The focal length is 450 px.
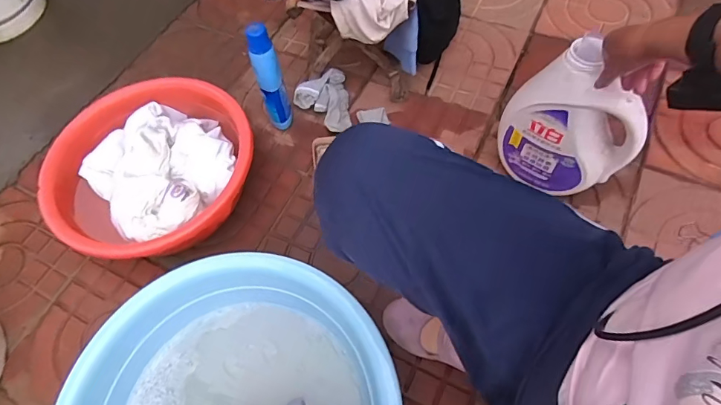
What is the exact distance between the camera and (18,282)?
0.833 metres

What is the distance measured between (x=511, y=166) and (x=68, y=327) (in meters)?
0.859

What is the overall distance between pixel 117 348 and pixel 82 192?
13.68 inches

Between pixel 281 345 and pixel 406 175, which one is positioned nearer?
pixel 406 175

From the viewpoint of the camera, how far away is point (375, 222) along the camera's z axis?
423 millimetres

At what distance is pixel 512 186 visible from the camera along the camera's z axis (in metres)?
0.437

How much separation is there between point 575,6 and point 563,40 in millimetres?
155

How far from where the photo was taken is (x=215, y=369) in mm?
692

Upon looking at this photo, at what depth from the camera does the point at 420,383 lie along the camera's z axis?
0.734 m

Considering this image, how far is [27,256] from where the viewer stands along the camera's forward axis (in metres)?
0.861

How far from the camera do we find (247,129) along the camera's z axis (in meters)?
0.837

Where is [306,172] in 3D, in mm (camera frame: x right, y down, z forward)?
(-114, -65, 947)

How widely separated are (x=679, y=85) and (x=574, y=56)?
0.634 feet

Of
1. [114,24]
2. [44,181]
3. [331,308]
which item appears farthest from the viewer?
[114,24]

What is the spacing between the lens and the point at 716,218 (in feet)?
2.756

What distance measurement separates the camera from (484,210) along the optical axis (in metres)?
0.415

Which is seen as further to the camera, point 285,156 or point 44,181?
point 285,156

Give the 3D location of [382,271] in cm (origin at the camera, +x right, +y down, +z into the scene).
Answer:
(2.1, 6.7, 44.0)

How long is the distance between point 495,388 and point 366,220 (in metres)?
0.215

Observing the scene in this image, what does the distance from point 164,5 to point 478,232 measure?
1154 mm

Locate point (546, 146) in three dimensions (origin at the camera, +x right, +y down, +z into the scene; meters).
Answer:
(0.317, -0.096, 0.779)

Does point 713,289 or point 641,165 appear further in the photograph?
point 641,165

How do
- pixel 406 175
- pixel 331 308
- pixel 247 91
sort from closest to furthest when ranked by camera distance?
pixel 406 175
pixel 331 308
pixel 247 91
